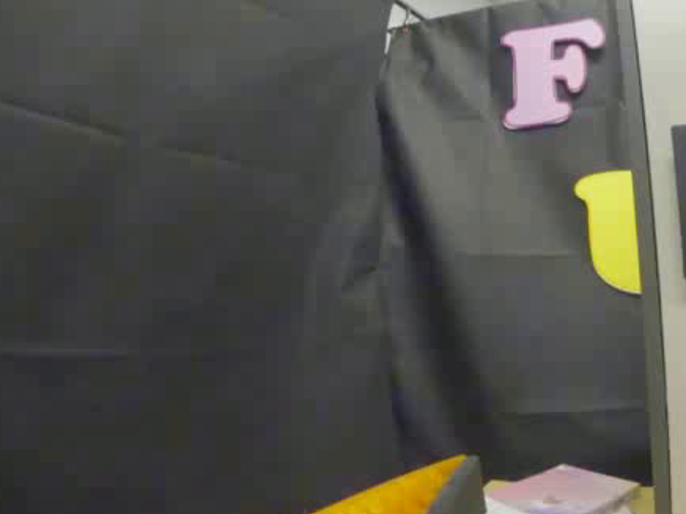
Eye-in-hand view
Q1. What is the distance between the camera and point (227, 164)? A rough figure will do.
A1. Roughly 101 centimeters.

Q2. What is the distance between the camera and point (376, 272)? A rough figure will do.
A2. Roughly 129 centimeters.

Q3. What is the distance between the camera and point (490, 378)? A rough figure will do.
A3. Roughly 108 centimeters.

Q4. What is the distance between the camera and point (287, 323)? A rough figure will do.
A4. Roughly 106 centimeters.

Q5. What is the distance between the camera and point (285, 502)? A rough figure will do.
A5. Roughly 94 centimeters.

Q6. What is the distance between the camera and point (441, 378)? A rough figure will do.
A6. Roughly 116 centimeters.

